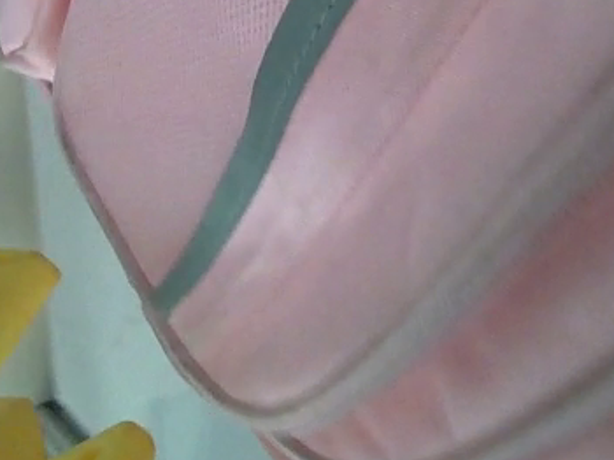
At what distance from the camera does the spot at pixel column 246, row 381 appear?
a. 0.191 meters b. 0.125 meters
a. 0.191 meters
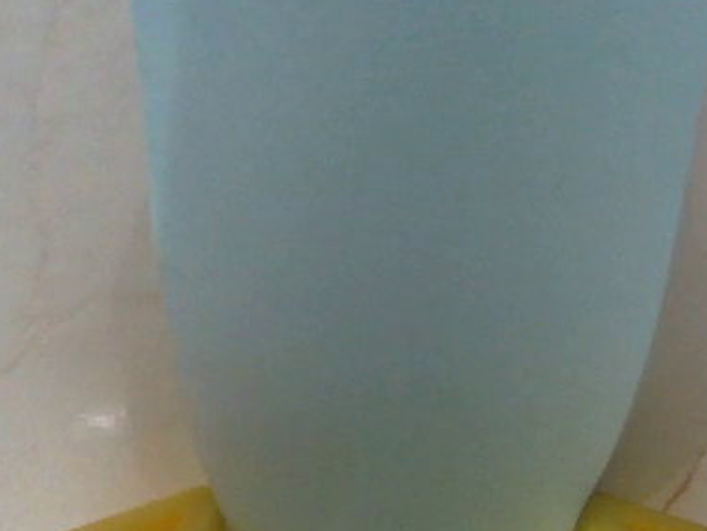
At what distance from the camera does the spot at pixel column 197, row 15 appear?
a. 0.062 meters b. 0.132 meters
a. 0.062 meters
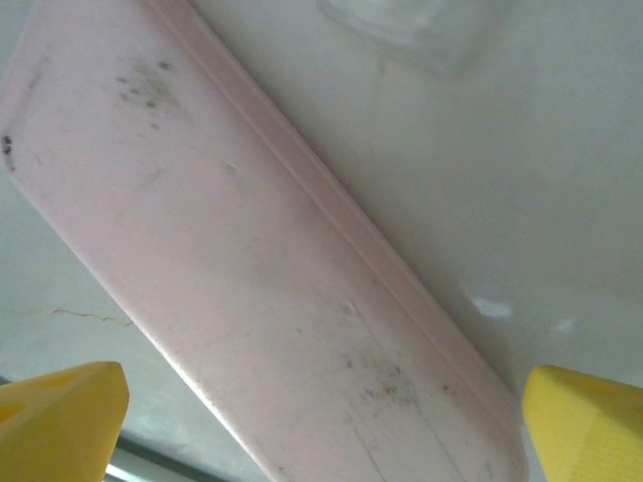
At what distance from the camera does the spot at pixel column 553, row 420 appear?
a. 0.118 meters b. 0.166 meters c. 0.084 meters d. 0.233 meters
c. 0.084 meters
